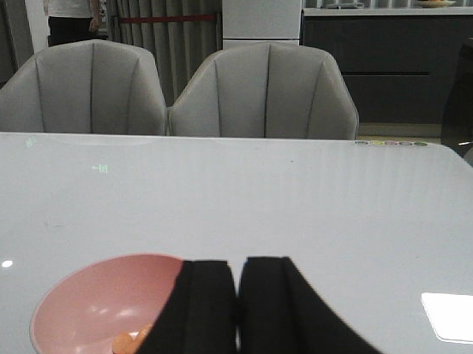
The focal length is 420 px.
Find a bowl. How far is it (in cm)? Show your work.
Position in the image: (116, 296)
Endpoints: (61, 281), (135, 332)
Apparent span = √((135 − 61)² + (332 − 281)²) = 90 px
Real span ≈ 7.7 cm
Distance = focal length × real span ÷ apparent span = 420 × 7.7 ÷ 90 = 35.9 cm
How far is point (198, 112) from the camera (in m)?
1.118
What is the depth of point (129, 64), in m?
1.169
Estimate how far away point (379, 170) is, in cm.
71.6
